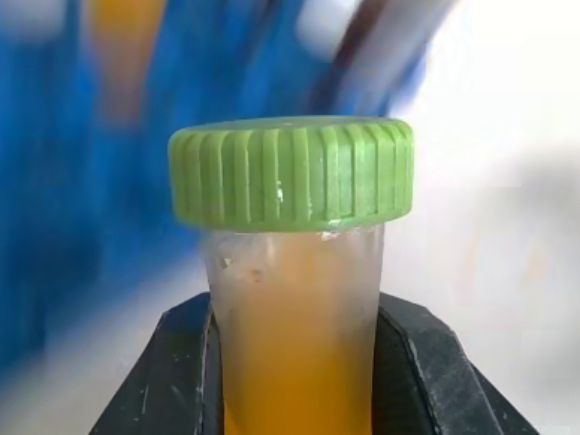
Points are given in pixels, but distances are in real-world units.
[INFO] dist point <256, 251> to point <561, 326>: 24.6 centimetres
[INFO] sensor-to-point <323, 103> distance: 23.8 centimetres
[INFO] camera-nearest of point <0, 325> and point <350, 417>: point <350, 417>
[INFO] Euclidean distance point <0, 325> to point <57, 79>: 8.5 centimetres
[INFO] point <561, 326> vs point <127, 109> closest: point <127, 109>
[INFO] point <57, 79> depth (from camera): 19.9 centimetres
